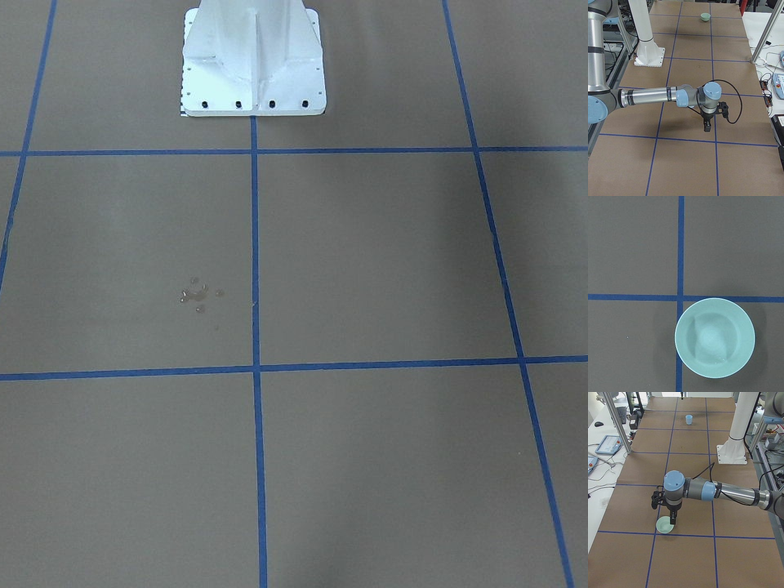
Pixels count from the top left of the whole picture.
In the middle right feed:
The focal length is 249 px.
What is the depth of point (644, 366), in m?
0.41
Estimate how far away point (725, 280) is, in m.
0.43
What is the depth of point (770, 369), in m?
0.42
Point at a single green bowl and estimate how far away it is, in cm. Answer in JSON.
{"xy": [714, 337], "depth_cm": 41.6}
